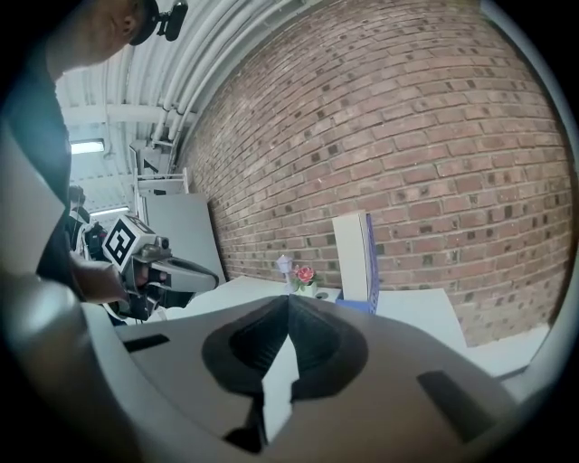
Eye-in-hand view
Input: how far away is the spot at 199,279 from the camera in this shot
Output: 17.6 cm
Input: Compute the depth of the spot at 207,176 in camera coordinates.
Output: 114.3 cm
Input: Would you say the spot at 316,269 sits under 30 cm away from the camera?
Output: no
